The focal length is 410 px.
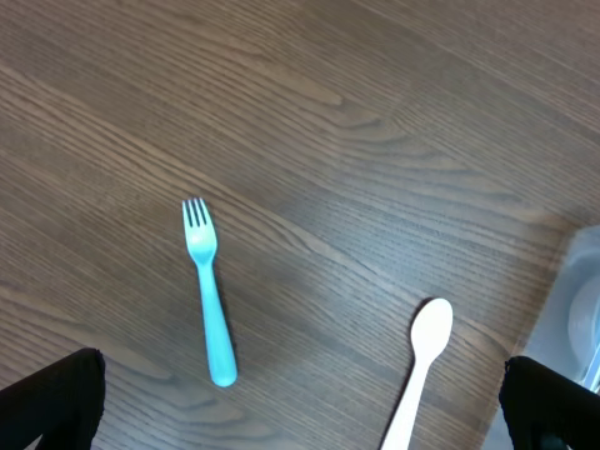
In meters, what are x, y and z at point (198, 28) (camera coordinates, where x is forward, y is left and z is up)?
(0.369, 0.092, 0.179)

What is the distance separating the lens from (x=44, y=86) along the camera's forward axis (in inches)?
14.18

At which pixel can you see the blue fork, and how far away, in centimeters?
(208,314), 33.8 centimeters

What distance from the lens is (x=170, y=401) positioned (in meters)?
0.342

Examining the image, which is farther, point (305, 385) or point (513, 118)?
point (513, 118)

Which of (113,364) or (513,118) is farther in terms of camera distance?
(513,118)

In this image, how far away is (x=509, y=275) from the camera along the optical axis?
1.177 ft

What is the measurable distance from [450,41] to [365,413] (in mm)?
344

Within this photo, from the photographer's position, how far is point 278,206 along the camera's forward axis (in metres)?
0.358

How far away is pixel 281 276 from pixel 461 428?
20.4 centimetres

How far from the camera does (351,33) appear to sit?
0.373 metres

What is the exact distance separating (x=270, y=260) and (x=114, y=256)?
5.28 inches

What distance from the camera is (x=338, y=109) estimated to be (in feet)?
1.203

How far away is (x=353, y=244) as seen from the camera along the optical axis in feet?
1.171

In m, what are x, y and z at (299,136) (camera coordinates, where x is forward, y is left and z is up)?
(0.363, 0.000, 0.079)

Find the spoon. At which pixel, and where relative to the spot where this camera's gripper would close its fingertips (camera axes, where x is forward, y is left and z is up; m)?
(420, 364), offset (0.248, -0.102, -0.085)

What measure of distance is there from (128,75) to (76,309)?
0.209 m

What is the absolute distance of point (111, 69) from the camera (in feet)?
1.191
